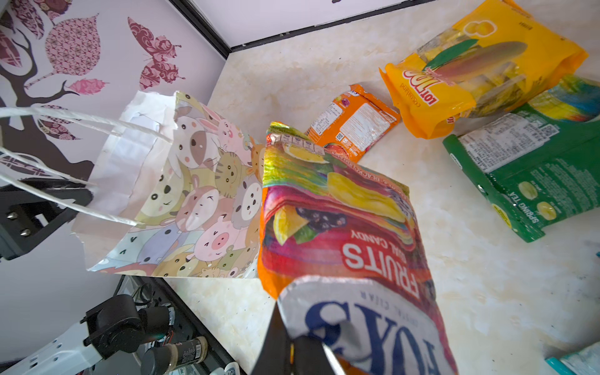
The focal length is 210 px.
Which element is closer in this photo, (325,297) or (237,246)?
(325,297)

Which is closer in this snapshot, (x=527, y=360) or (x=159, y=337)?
(x=527, y=360)

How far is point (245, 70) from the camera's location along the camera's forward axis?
67.1cm

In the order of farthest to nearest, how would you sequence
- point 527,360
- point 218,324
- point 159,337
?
point 159,337 → point 218,324 → point 527,360

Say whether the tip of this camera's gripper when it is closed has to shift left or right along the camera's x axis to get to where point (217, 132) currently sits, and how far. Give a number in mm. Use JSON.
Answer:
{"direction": "left", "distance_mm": 85}

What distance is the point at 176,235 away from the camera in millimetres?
222

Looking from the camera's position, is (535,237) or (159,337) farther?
(159,337)

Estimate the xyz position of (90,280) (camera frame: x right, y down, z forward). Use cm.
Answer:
(-60.1, 29.0, 63.0)

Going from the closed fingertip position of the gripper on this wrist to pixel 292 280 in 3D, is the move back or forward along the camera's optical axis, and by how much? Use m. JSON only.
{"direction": "back", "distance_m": 0.021}

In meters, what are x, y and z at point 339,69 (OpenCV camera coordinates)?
(0.107, -0.224, 0.463)

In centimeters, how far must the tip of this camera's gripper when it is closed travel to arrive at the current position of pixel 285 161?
6.2

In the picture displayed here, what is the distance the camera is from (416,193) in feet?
1.008

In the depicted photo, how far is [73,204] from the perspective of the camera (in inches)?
9.99

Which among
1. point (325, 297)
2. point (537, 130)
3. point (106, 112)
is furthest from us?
point (106, 112)

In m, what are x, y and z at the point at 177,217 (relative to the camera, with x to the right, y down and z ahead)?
(-0.114, 0.037, 0.211)

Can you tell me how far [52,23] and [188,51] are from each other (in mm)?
319

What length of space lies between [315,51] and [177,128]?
1.454 ft

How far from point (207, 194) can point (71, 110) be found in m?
0.584

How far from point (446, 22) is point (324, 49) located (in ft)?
0.787

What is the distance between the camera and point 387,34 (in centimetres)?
42.5

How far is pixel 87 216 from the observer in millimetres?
271

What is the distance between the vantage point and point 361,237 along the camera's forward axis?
9.3cm

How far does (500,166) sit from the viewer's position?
24.2cm

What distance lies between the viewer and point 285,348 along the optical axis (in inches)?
2.42

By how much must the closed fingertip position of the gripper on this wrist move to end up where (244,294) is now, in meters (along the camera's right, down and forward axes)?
(-0.091, 0.164, 0.318)

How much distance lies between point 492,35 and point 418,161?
6.44 inches

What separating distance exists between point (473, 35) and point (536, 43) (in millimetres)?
65
